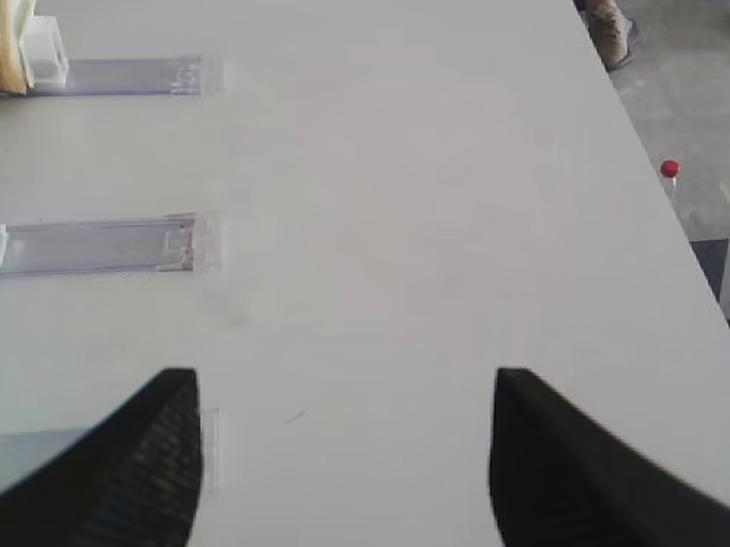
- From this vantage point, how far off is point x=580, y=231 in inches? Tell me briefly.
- Roughly 16.8 inches from the viewpoint.
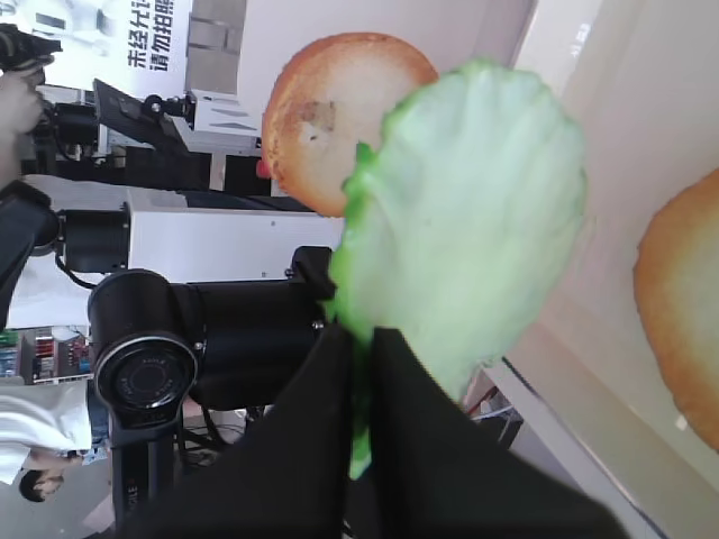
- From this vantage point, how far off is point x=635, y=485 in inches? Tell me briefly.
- Roughly 7.1 inches from the viewpoint.
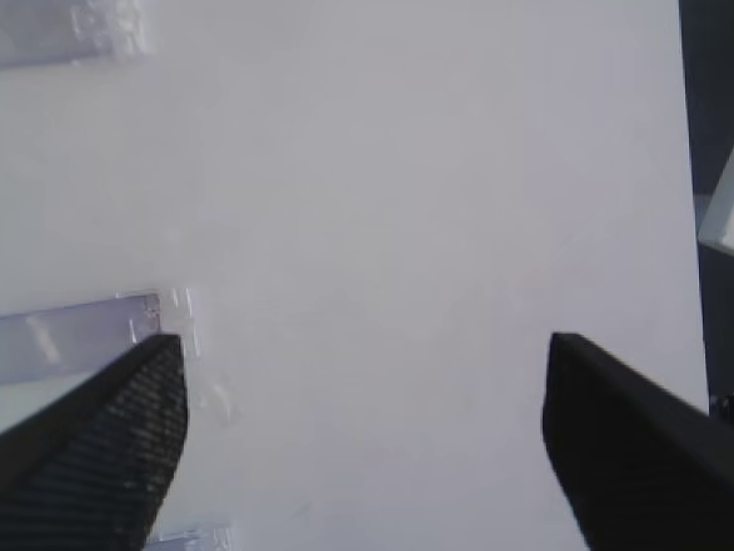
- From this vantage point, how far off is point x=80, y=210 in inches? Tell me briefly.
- Roughly 11.6 inches from the viewpoint.
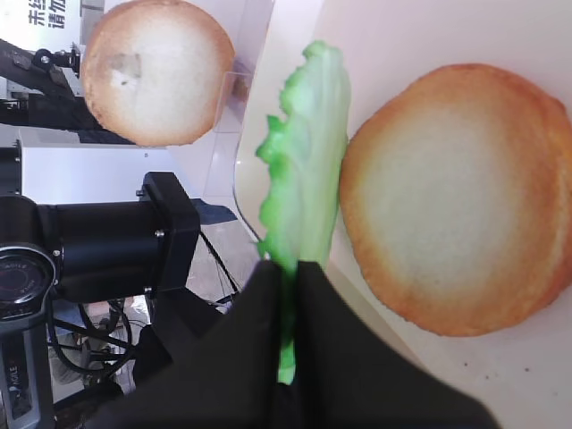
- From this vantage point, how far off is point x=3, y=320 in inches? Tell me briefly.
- Roughly 14.3 inches from the viewpoint.
